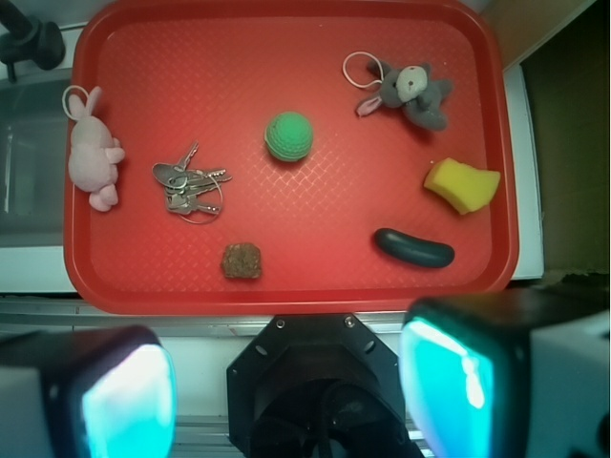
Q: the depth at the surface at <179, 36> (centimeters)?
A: ~29.5 centimeters
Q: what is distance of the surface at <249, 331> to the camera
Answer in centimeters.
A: ~27.8 centimeters
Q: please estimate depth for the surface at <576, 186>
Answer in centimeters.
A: ~25.4 centimeters
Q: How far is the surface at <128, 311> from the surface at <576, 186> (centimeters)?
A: ~40.7 centimeters
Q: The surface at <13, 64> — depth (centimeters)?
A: ~29.0 centimeters
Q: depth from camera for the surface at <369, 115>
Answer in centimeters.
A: ~29.5 centimeters
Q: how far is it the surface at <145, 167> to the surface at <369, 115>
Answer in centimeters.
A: ~21.5 centimeters
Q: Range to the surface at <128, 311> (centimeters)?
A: ~26.8 centimeters
